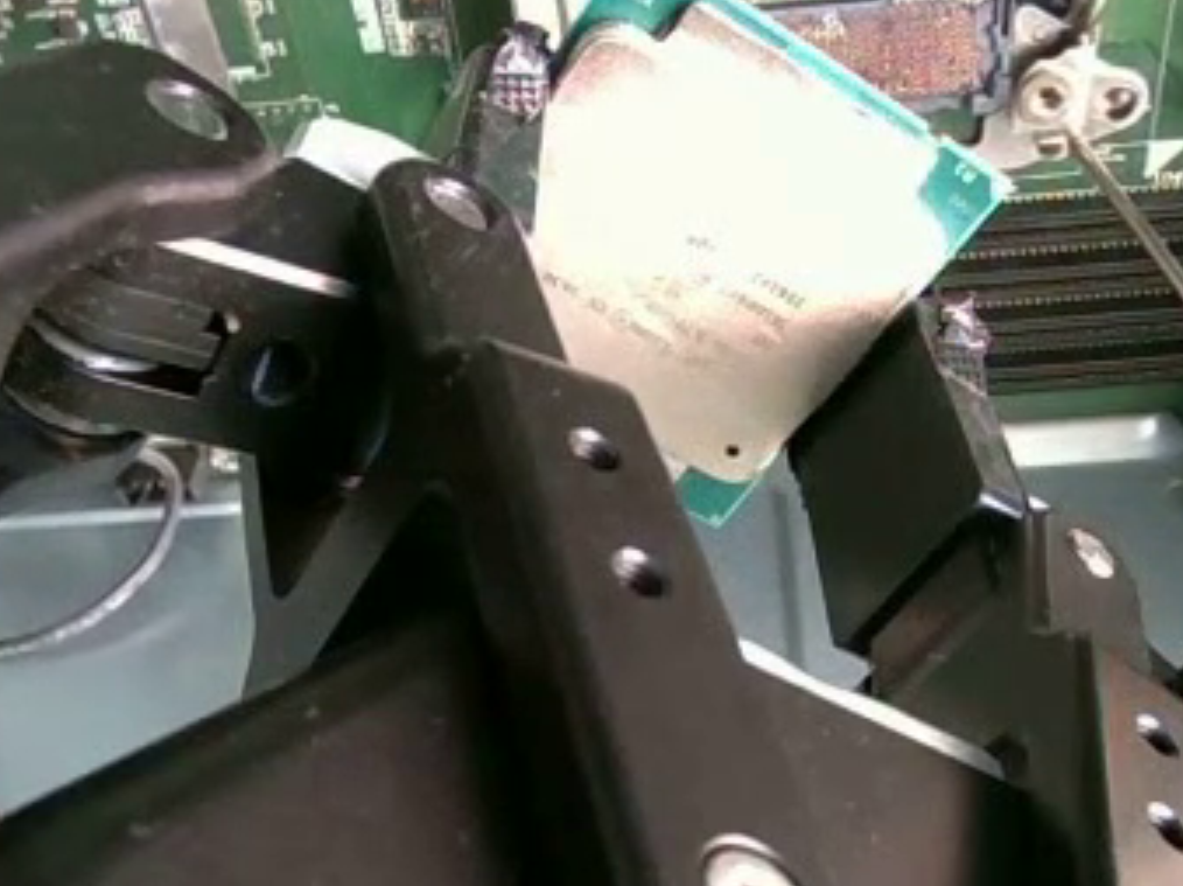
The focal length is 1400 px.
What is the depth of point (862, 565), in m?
0.15
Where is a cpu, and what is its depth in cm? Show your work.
Pixel: (726, 236)
Edge pixels: (540, 133), (861, 352)
Size in pixels = √((861 - 540)² + (352 - 133)²) = 389 px
Real size ≈ 4.2 cm
Distance from the camera = focal length × real size / size in pixels = 1400 × 4.2 / 389 = 15.1 cm
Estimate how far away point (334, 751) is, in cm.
7.3
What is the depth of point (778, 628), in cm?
23.1
